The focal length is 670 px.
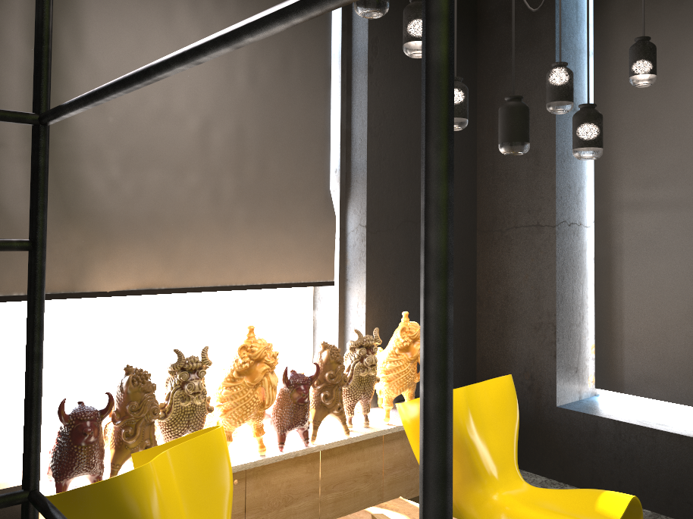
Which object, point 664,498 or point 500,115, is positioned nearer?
point 500,115

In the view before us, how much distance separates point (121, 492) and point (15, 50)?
219 cm

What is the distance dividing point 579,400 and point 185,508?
10.5 feet

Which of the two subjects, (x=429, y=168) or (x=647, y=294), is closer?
(x=429, y=168)

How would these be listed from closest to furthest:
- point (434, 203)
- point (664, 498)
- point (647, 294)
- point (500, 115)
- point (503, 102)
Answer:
point (434, 203) < point (500, 115) < point (664, 498) < point (647, 294) < point (503, 102)

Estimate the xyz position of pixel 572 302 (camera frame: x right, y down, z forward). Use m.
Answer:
(1.56, 0.30, 4.65)

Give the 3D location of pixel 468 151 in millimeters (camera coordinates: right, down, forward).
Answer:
(916, -805, 4954)

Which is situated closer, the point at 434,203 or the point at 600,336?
the point at 434,203

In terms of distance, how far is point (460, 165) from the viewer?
490 centimetres

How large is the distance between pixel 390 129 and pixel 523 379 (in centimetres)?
198

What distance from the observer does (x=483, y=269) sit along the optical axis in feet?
16.4

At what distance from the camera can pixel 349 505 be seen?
12.4 feet

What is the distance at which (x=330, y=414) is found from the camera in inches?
145

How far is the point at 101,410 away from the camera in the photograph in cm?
284

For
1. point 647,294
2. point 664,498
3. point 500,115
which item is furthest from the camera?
point 647,294

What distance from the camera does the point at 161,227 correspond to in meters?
3.65

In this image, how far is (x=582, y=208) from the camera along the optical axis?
471 centimetres

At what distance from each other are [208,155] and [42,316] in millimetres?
3325

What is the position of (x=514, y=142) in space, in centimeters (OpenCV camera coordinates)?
(586, -407, 2308)

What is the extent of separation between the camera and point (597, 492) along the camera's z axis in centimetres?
326

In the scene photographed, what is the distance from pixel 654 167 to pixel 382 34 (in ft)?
6.62

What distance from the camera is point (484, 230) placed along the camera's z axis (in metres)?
4.98

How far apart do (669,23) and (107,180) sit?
12.0 feet
